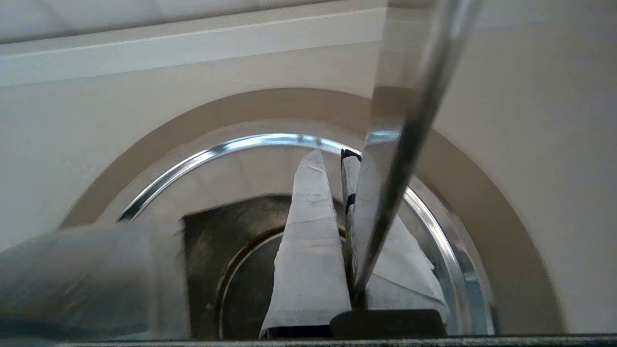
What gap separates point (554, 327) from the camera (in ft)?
0.540

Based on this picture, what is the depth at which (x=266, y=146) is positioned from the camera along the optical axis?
0.732ft

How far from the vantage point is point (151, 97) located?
0.833 ft

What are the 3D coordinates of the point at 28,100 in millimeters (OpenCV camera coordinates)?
(-243, -64, 265)

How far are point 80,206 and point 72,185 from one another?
0.025 meters

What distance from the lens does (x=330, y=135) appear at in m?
0.218

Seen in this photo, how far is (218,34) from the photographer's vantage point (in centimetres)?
24.2

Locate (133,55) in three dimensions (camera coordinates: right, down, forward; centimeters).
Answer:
(-14.6, -9.9, 25.4)

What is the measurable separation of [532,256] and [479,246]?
0.031 metres

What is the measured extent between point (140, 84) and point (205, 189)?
0.394ft

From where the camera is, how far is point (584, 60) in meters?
0.235

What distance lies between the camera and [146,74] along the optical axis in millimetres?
264

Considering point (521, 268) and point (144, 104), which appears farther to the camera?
point (144, 104)

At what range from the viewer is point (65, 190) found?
0.743 ft

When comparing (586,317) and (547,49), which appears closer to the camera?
(586,317)

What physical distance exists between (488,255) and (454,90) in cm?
12.4
